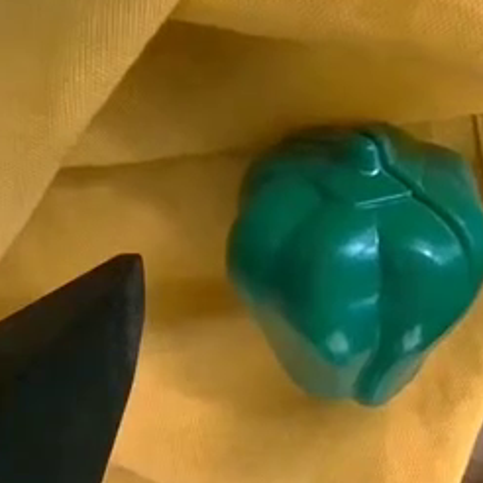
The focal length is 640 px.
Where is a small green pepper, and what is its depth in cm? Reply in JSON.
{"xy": [362, 287], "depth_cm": 10.6}
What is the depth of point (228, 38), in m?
0.110
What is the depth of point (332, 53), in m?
0.109
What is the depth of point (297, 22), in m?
0.094
